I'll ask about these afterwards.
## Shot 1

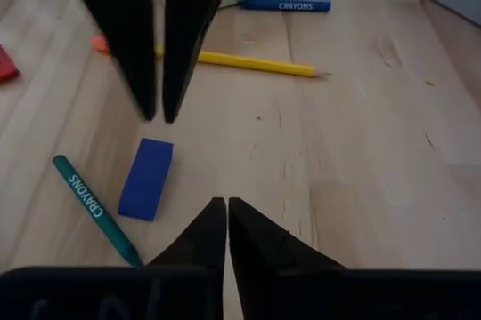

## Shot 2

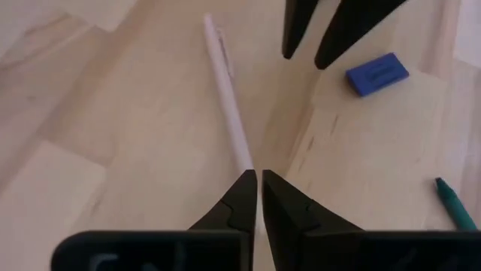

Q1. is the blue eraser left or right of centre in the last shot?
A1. right

